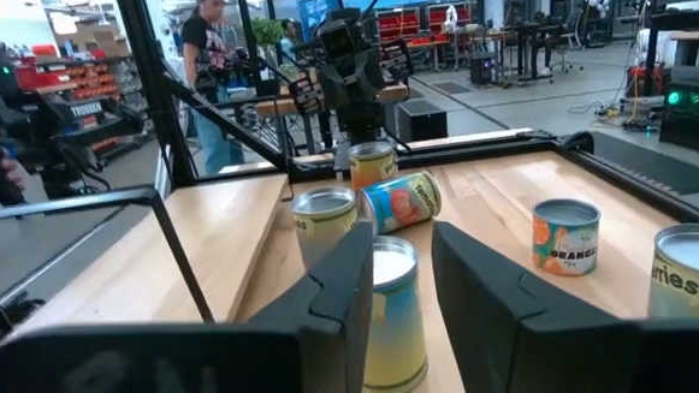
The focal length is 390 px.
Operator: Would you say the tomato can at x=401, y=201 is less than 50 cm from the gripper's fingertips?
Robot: Yes
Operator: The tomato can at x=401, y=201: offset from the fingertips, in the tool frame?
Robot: Right 2.6 cm / down 15.0 cm / forward 36.4 cm
